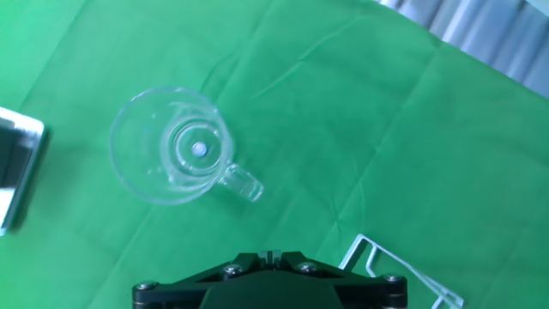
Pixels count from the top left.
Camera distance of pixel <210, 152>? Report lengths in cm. about 42.2 centimetres
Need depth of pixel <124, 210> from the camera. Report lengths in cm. about 42.1 centimetres
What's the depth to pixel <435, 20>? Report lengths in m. about 0.427 metres
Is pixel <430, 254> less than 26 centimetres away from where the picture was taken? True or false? false
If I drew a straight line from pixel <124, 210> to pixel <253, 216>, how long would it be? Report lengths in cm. about 14.0 centimetres
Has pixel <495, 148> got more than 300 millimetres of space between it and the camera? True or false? true
